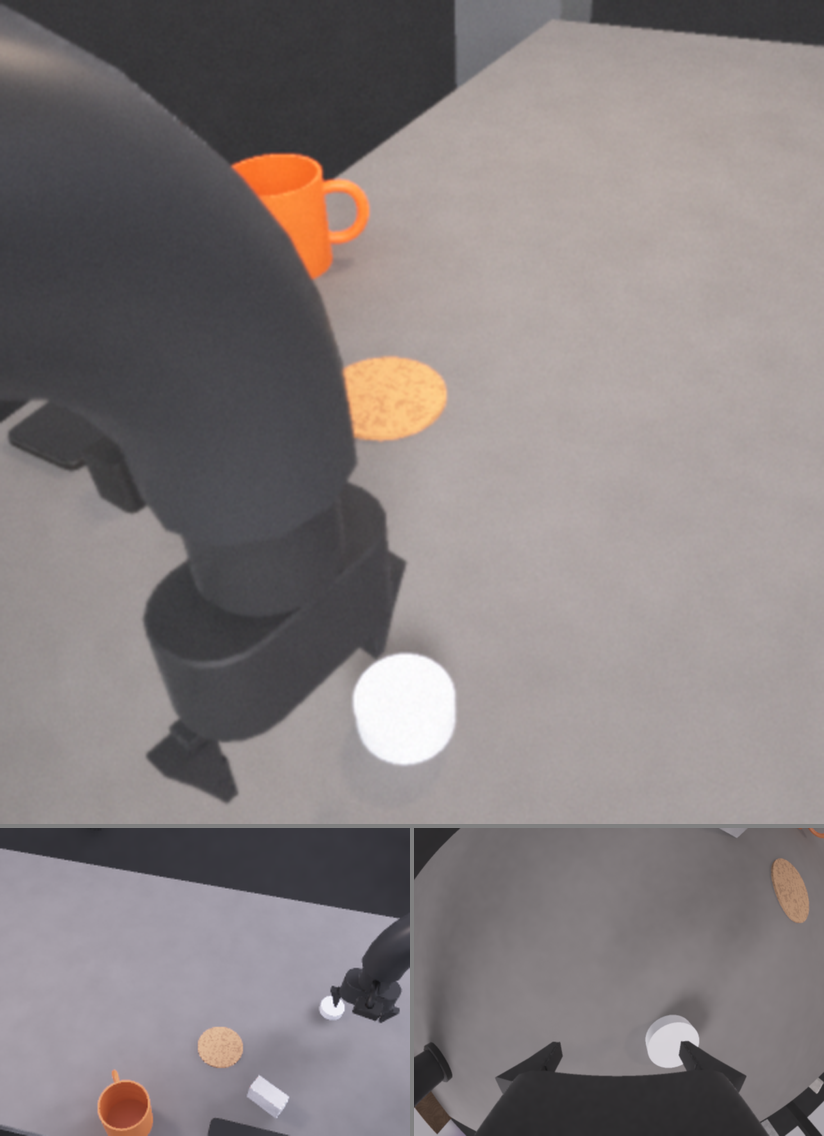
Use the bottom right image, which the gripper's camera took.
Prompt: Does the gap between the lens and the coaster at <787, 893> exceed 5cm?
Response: yes

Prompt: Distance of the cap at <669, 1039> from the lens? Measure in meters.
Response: 0.138m, roughly.

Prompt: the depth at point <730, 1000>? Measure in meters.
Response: 0.148m.

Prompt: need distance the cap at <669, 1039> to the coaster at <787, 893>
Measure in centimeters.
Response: Around 22.9cm.

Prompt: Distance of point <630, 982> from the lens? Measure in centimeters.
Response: About 14.8cm from the camera.

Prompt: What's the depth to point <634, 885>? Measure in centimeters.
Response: About 13.2cm.

